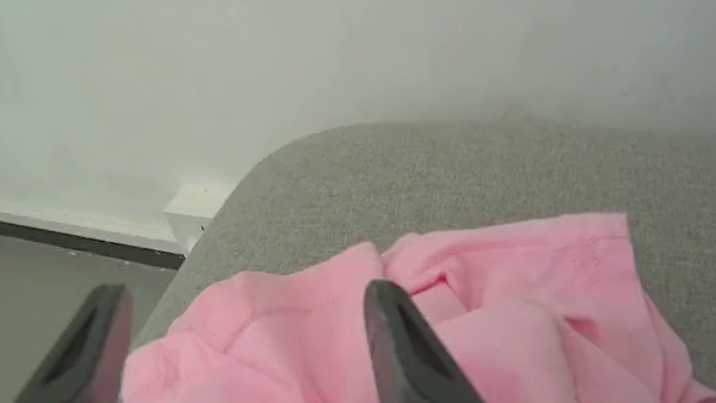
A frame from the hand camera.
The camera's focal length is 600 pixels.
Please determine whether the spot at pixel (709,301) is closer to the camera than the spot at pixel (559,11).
Yes
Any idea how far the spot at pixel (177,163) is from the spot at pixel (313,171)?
12.2 in
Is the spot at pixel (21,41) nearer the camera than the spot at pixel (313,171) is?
No
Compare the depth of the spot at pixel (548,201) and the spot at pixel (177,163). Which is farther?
The spot at pixel (177,163)
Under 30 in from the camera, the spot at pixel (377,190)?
Yes
